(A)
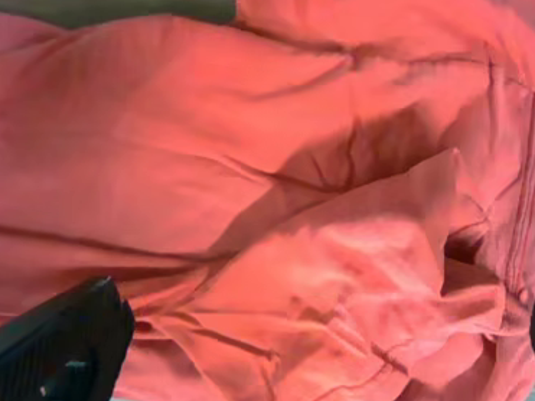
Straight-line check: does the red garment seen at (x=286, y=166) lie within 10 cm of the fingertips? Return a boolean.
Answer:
false
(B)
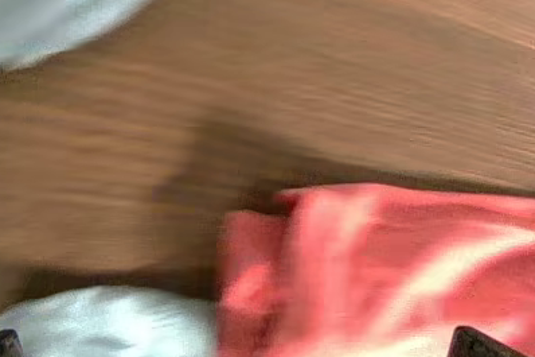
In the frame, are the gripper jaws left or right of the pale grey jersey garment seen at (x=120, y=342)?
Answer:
right
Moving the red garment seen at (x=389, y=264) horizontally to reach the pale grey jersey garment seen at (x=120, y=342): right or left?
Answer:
left
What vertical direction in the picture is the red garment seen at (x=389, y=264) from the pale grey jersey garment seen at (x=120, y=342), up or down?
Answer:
up
